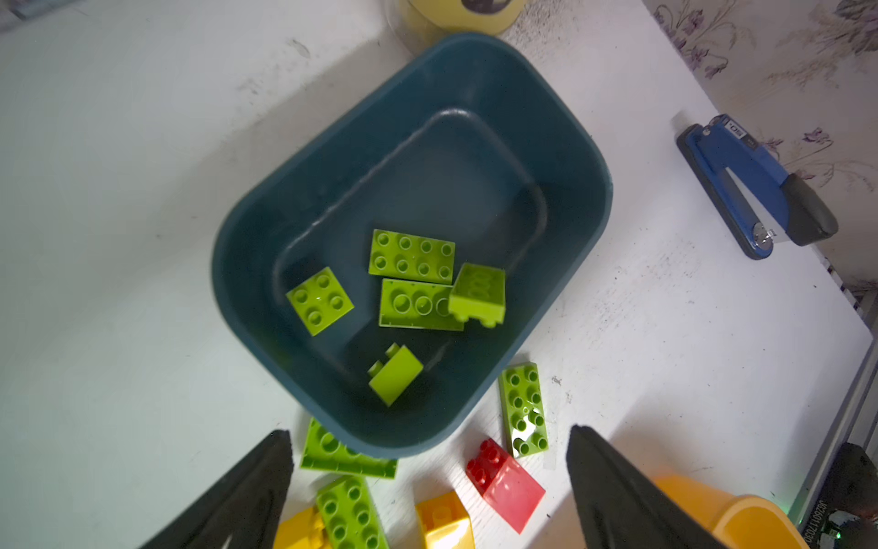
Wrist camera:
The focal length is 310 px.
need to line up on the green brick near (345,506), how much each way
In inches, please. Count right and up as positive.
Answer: -2.2, -5.4
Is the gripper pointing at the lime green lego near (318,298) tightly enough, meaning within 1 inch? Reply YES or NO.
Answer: NO
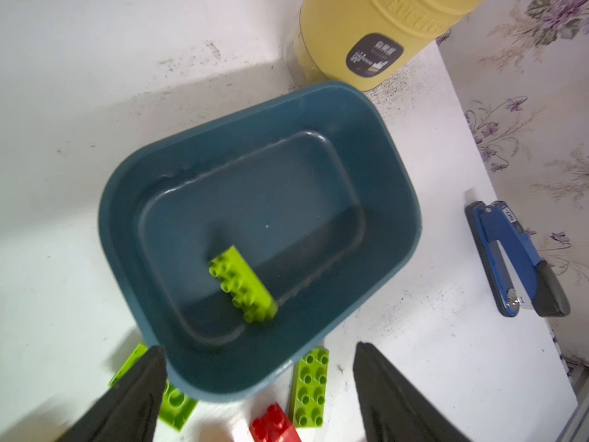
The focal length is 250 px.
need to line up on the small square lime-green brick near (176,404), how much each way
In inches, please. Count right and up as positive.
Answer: -2.5, -4.6
